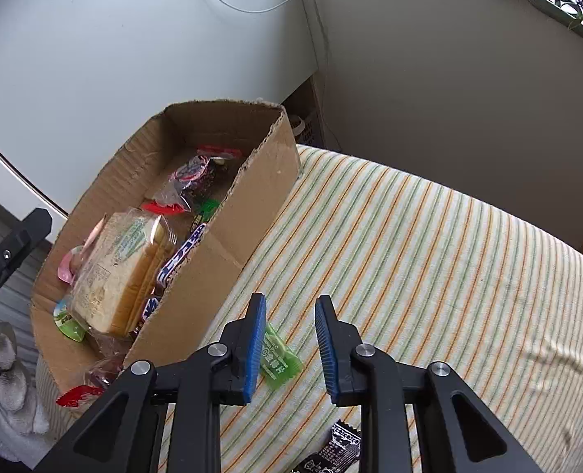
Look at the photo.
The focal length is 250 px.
**Question:** what is distance of the small green snack packet at x=280, y=358 to the camera
[centimetres] Roughly is fine. Use a full sentence.
**Answer:** The camera sees the small green snack packet at x=280, y=358 at a depth of 14 cm.

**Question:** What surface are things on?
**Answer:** Striped fabric

**Question:** Guess how far the open brown cardboard box at x=241, y=221 is from the lens. [centimetres] Roughly is fine. Use a full sentence.
**Answer:** The open brown cardboard box at x=241, y=221 sits 15 cm from the camera.

**Question:** Of point x=467, y=281 and point x=176, y=383, which sits deeper in the scene? Use a full sentence.
**Answer:** In terms of distance to the camera, between point x=467, y=281 and point x=176, y=383 the larger belongs to point x=467, y=281.

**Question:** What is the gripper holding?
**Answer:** It doesn't appear to be holding anything; its fingers are open.

**Question:** Estimate how far the small green snack packet at x=280, y=358 lies from the open brown cardboard box at x=241, y=221 in the physical scene. [centimetres] Roughly is fine. Use a full sentence.
**Answer:** The distance of the open brown cardboard box at x=241, y=221 from the small green snack packet at x=280, y=358 is about 9 cm.

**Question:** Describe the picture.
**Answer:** A black gripper is over a striped cloth near a small green packet, with an open cardboard box of packaged snacks on the left and a dark packet at the bottom.

